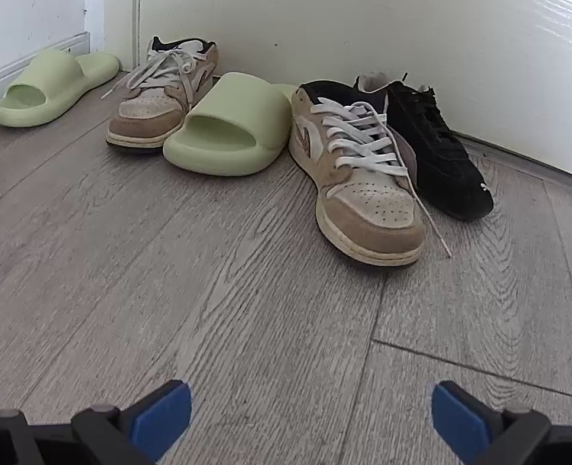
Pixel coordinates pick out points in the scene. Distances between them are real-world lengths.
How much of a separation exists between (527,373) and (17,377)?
0.39 meters

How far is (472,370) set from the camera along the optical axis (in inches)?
11.83

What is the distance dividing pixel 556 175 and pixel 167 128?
570 millimetres

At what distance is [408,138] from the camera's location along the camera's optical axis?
486 millimetres

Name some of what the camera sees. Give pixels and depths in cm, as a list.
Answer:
- floor (246, 293): 34.1 cm

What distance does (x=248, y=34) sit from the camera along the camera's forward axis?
24.84 inches

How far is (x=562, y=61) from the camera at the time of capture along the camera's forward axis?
0.50 meters

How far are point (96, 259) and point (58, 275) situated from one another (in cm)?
3.7

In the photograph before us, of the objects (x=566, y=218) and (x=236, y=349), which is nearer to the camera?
(x=236, y=349)

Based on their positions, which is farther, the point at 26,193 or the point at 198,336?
the point at 26,193

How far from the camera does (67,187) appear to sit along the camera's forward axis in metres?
0.43

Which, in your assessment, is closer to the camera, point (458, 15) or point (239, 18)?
point (458, 15)

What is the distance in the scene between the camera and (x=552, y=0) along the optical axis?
1.488ft

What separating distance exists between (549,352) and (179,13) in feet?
2.27

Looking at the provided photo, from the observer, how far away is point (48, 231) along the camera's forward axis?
1.219 feet

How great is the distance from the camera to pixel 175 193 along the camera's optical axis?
1.435 feet

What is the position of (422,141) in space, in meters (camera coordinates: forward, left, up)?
(0.474, -0.153, 0.106)

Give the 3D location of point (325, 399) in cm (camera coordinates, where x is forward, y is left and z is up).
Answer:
(27.1, -2.5, -10.9)
